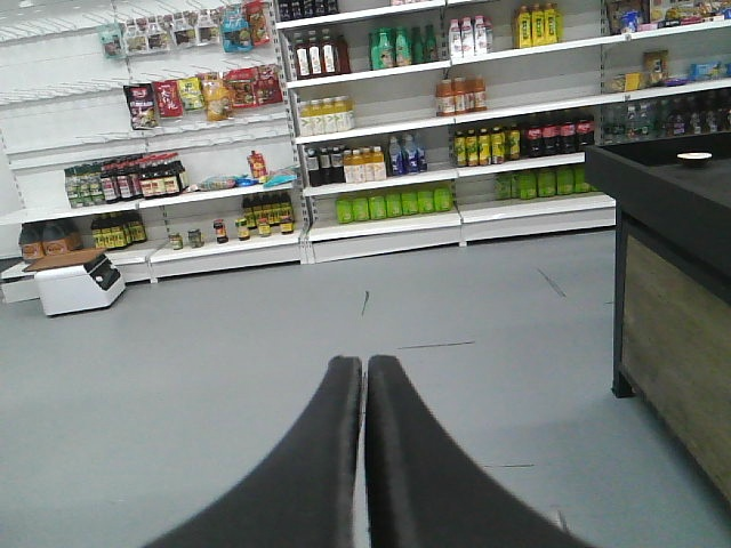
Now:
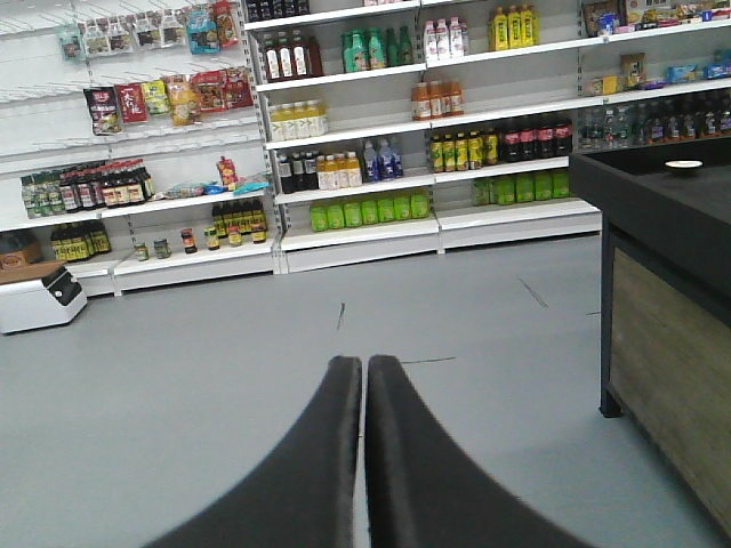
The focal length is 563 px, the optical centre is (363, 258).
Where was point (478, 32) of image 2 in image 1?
[502, 30]
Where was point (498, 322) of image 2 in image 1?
[517, 310]
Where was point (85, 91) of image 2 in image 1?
[124, 88]
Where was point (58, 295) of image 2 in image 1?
[99, 280]
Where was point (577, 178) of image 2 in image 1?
[593, 170]
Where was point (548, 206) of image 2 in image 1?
[570, 200]
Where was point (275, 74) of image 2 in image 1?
[305, 71]
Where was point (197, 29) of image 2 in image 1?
[230, 28]
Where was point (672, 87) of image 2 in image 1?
[694, 84]
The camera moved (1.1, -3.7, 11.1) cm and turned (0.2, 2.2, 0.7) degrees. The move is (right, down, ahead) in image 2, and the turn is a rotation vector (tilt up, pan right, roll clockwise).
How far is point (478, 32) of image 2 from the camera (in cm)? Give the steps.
In image 1: (502, 30)
Lens distortion: small
Without the rotation = (502, 30) rotated by (-0.2, -2.2, -0.7) degrees = (476, 33)
Shift in x = 476 - 478 = -2 px, too small to triangulate
Depth: about 310.5 cm
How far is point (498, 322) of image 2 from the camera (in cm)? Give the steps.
In image 1: (517, 310)
Lens distortion: small
Without the rotation = (517, 310) rotated by (-0.2, -2.2, -0.7) degrees = (495, 310)
Shift in y = 310 - 322 = -12 px
Pixels from centre = 310 - 258 = 52 px
Depth = (focal length * move down - pixels from centre * move ahead) / shift = (563 * (-3.7) - 52 * 11.1) / (-12) = (-2083.1 - 577.2) / (-12) = -2660.3 / (-12) = 221.7 cm
